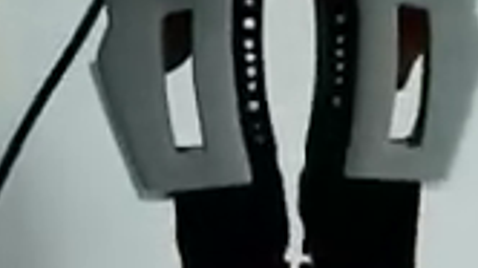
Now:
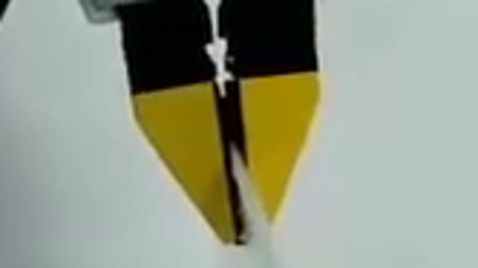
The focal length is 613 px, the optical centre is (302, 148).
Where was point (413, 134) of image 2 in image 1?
[445, 191]
